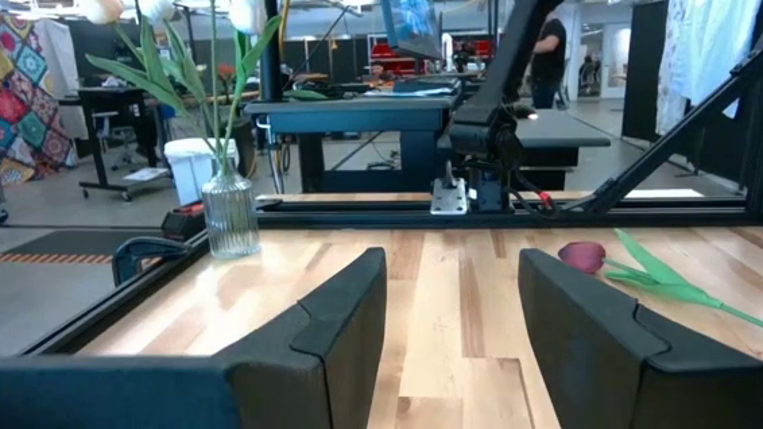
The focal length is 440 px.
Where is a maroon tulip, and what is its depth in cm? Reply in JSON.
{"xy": [580, 254], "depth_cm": 46.1}
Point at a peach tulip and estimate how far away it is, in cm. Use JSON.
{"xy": [101, 4], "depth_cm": 41.2}
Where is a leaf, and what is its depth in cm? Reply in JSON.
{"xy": [655, 266], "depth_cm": 41.6}
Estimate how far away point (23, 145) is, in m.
4.45
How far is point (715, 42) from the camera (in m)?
3.50
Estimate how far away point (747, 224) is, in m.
0.57
